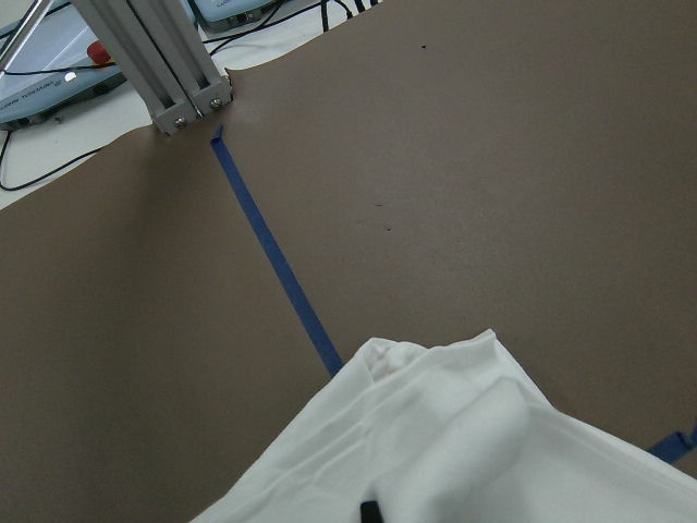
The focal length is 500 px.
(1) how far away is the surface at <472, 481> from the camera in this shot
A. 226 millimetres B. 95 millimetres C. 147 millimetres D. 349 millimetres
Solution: A. 226 millimetres
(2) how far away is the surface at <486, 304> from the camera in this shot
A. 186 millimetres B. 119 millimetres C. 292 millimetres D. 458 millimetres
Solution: C. 292 millimetres
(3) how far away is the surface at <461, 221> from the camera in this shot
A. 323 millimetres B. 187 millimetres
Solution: A. 323 millimetres
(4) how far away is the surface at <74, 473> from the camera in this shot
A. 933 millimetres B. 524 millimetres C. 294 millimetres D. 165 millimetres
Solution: C. 294 millimetres
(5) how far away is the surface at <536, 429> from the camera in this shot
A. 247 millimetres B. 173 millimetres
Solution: A. 247 millimetres
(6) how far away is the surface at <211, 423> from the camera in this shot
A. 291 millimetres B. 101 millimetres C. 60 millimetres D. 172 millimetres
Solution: A. 291 millimetres
